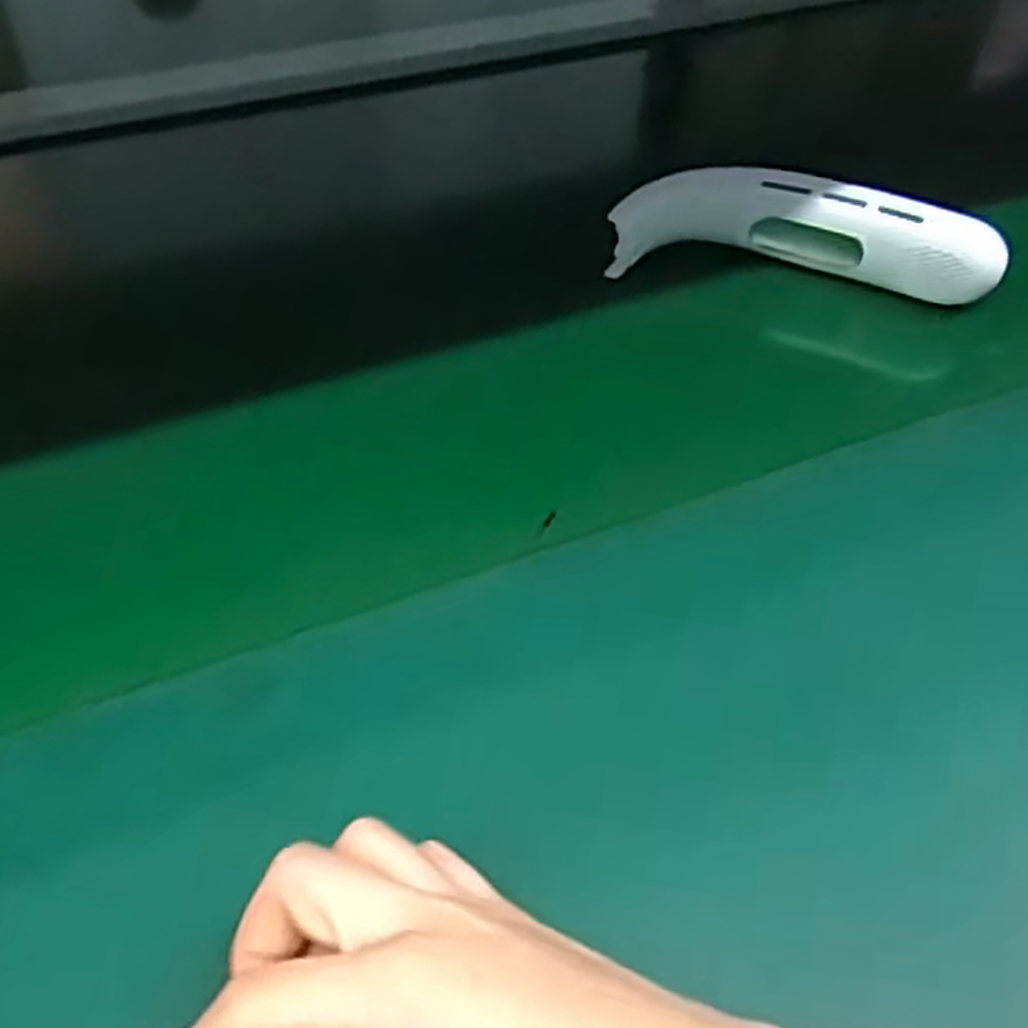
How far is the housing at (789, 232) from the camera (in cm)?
50.1
